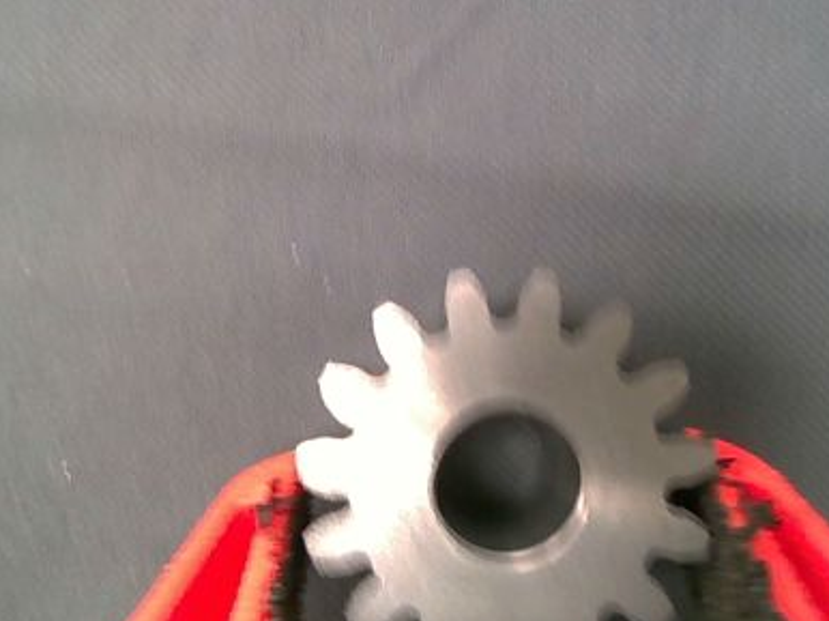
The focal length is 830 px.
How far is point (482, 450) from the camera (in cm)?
9.7
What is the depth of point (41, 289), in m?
0.108
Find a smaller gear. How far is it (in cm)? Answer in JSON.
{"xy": [411, 493], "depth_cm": 7.9}
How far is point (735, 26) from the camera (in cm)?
11.1
